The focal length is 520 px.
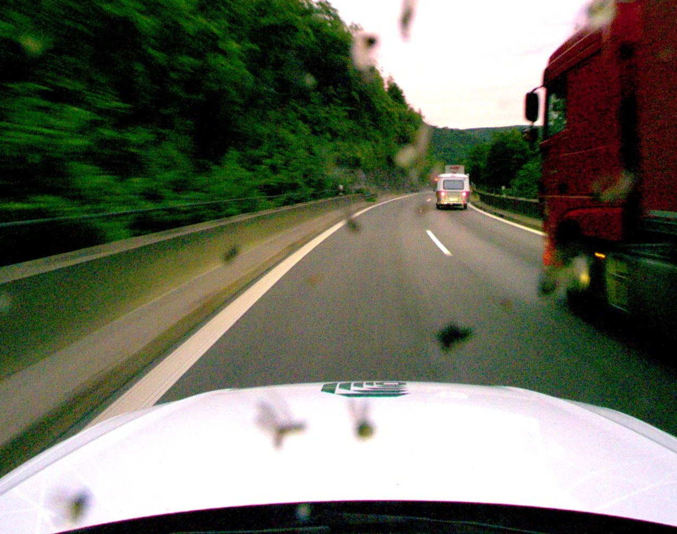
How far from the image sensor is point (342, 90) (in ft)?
173

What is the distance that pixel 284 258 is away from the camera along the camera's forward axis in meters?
11.0

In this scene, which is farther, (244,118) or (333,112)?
(333,112)

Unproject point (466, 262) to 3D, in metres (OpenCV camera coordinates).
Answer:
(2.59, -0.12, 10.62)

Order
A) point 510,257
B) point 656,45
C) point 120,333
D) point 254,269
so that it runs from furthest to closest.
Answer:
point 510,257
point 254,269
point 120,333
point 656,45

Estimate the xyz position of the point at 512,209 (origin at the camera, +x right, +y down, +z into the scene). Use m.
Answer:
(8.73, -2.88, 25.77)

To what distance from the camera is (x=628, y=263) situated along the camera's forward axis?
477cm

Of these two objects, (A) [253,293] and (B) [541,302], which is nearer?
(B) [541,302]

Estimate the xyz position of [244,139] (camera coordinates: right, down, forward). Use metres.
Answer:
(-6.29, -8.42, 34.21)

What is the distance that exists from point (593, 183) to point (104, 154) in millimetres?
19653

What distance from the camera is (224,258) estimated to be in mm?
9452

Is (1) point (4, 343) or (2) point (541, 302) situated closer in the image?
(1) point (4, 343)

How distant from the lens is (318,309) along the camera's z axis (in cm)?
666

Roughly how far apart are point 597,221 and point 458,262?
5355mm

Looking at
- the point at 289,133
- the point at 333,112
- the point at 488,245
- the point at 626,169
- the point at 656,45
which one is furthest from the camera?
the point at 333,112

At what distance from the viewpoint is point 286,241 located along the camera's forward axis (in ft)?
42.9

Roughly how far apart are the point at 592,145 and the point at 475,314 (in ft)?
7.63

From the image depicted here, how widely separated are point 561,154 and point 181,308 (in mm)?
4896

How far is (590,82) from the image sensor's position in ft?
17.3

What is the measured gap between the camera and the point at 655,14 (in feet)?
12.9

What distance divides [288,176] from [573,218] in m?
25.4

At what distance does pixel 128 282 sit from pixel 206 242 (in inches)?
107

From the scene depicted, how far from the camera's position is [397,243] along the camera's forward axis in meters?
14.1
